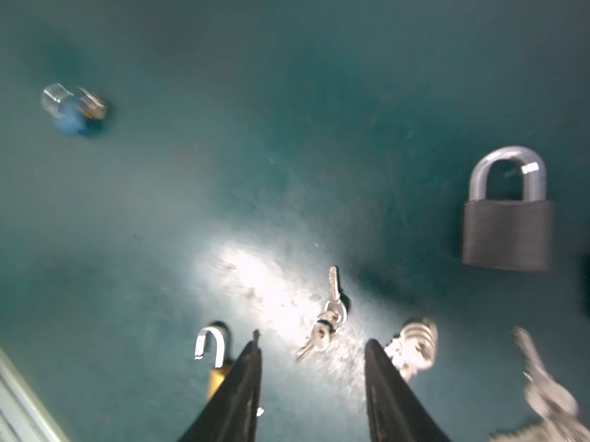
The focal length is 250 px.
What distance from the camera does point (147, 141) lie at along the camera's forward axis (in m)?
0.194

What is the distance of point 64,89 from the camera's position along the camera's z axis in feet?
0.743

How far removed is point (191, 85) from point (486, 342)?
0.751 feet

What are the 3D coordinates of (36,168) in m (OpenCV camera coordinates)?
(-0.233, -0.045, 0.244)

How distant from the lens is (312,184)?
0.148 meters

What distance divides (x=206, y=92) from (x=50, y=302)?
228 millimetres

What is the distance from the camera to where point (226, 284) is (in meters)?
0.173

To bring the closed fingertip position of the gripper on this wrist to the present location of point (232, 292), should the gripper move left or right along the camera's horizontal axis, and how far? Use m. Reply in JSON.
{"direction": "left", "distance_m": 0.047}

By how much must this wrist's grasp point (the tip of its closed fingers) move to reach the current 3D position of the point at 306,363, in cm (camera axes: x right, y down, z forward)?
(0.2, 3.4, 5.8)

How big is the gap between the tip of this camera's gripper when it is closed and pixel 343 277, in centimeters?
5.5

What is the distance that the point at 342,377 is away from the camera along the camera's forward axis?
0.478 ft

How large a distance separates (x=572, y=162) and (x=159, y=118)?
0.245m

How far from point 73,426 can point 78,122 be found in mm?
240

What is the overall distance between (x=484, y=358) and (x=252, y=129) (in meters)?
0.176

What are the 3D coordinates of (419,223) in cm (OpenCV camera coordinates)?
(6.6, 0.1, 12.7)

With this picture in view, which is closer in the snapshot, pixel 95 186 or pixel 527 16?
pixel 527 16

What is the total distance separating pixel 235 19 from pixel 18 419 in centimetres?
38.7

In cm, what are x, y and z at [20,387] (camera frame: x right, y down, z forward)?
(-25.8, 14.7, 26.3)

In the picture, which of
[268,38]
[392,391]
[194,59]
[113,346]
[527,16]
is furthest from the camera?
[113,346]

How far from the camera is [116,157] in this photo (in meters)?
0.207

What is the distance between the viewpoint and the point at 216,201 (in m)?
0.173

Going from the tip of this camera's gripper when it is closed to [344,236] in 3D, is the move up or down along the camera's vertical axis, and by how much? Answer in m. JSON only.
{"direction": "up", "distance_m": 0.039}

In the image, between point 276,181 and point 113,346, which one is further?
point 113,346

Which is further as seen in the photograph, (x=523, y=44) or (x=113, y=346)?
(x=113, y=346)

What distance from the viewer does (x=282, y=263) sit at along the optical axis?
157 mm

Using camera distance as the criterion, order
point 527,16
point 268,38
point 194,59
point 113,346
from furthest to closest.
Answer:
point 113,346 > point 194,59 > point 268,38 > point 527,16

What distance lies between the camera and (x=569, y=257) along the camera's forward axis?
10.5cm
